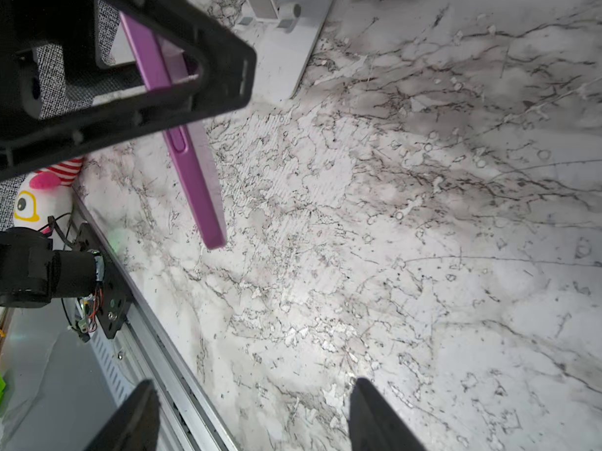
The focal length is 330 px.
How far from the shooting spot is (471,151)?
8.87 inches

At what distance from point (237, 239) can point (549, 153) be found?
23.8cm

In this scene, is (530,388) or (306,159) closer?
(530,388)

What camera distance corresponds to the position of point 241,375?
301 millimetres

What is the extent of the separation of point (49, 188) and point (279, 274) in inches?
18.74

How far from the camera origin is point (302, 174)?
29.0 cm

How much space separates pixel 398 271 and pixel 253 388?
0.524ft

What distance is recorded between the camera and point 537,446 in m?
0.195

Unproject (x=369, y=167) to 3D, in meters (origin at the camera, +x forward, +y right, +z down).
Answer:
(0.260, 0.049, -0.042)

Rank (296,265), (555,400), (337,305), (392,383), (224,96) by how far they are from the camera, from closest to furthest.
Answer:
(224,96) → (555,400) → (392,383) → (337,305) → (296,265)

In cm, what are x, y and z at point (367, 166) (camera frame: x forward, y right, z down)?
(26.0, 4.8, -4.3)

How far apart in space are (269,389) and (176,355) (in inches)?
5.07

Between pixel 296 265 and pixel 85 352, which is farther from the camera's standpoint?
pixel 85 352

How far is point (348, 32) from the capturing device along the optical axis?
0.283 meters

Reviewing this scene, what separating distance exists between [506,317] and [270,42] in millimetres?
285

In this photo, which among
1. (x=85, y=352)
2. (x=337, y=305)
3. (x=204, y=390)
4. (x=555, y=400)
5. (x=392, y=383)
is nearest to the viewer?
(x=555, y=400)

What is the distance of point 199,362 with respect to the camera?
0.333 metres

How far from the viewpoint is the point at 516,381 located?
20.2 centimetres

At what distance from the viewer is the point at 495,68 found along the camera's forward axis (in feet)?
0.733

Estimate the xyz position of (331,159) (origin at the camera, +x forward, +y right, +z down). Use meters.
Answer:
(0.278, 0.023, -0.052)

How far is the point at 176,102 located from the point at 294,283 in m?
0.214

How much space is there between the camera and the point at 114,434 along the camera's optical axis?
0.069 m

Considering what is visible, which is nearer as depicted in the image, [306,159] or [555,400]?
[555,400]
